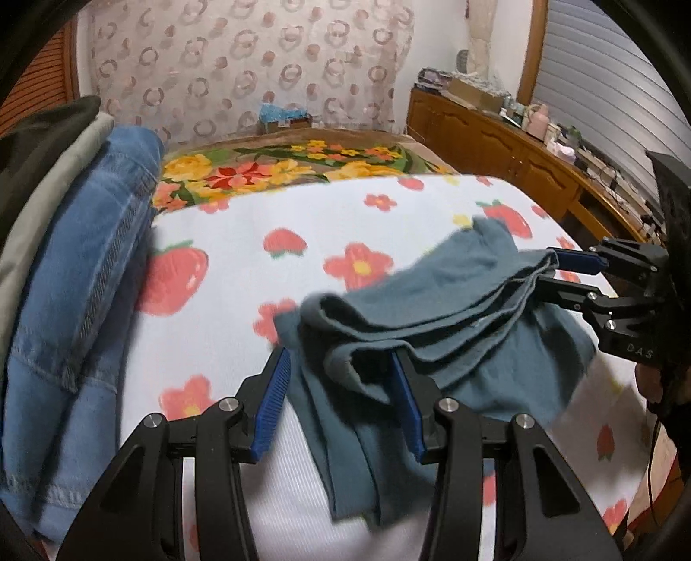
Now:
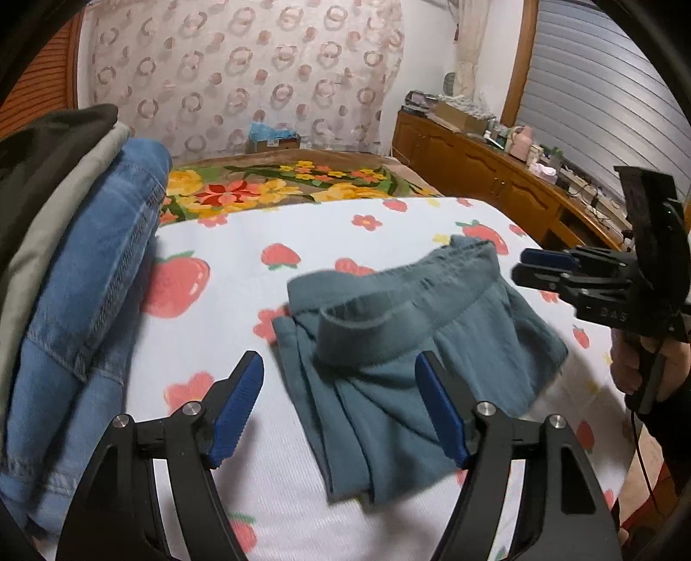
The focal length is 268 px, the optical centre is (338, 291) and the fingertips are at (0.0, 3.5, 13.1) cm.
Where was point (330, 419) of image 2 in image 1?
[334, 432]
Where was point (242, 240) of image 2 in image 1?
[243, 226]
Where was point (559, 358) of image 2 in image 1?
[587, 359]
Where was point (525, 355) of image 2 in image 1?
[550, 356]
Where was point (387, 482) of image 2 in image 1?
[394, 501]
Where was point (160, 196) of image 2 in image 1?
[150, 185]
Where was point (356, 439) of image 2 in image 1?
[362, 453]
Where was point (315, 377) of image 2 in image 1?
[317, 385]
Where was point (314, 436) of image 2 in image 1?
[318, 449]
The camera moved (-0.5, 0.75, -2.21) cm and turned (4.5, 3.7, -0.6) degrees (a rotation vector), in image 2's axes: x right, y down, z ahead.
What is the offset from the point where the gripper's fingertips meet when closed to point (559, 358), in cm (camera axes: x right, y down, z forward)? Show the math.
Same point in image 1: (587, 359)
Lens distortion: too large to triangulate
Depth ≈ 15.0 cm
Right of the camera ≈ 17.3 cm
Down from the camera ≈ 5.2 cm
Offset = (right, down, depth) − fingertips = (17.3, 5.2, 15.0) − (0.0, 3.5, 13.1) = (17.3, 1.7, 1.9) cm
Would the fingertips close on that exact spot? no
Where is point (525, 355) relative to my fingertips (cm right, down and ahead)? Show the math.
Same point in image 1: (550, 356)
Lens distortion: too large to triangulate
Depth ≈ 16.5 cm
Right of the camera ≈ 14.4 cm
Down from the camera ≈ 5.0 cm
Offset = (right, down, depth) − fingertips = (14.4, 5.0, 16.5) − (0.0, 3.5, 13.1) = (14.4, 1.5, 3.4) cm
Would the fingertips close on that exact spot? no
